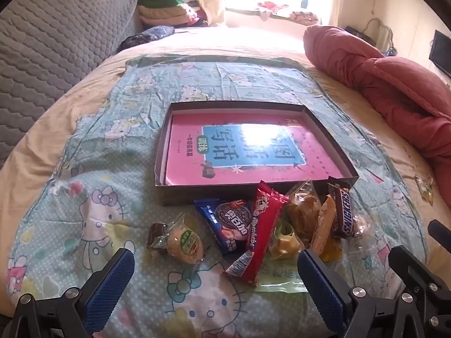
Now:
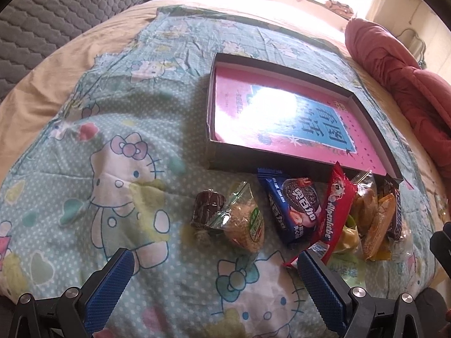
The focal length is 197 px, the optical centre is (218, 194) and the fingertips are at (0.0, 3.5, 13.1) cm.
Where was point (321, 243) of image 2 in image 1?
[249, 252]
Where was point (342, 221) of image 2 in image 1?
[268, 230]
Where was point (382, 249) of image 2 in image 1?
[331, 248]
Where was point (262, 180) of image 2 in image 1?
[199, 208]
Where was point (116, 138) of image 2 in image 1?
[95, 191]
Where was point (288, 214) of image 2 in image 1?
[219, 232]
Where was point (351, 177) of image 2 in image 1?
[286, 189]
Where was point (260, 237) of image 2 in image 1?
[197, 252]
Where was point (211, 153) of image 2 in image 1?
[160, 194]
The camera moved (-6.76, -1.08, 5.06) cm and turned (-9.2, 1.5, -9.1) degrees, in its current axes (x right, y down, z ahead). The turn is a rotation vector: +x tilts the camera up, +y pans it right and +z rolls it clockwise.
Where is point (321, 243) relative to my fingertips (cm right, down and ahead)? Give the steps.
Match in image 1: (249, 252)
Lens distortion: too large to triangulate
Depth ≈ 14.3 cm
Right of the camera ≈ 8.5 cm
Down from the camera ≈ 4.1 cm
From the fingertips = (right, down, depth) - fingertips = (8.5, 4.1, 14.3) - (0.0, 3.5, 13.1) = (8.5, 0.6, 1.2) cm
Between the fingers? no
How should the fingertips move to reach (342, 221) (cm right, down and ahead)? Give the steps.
Match in image 1: (268, 230)
Lens distortion: too large to triangulate
Depth ≈ 14.4 cm
Right of the camera ≈ 10.7 cm
Down from the camera ≈ 2.3 cm
From the fingertips = (right, down, depth) - fingertips = (10.7, 2.3, 14.4) - (0.0, 3.5, 13.1) = (10.7, -1.2, 1.3) cm
Between the fingers? no
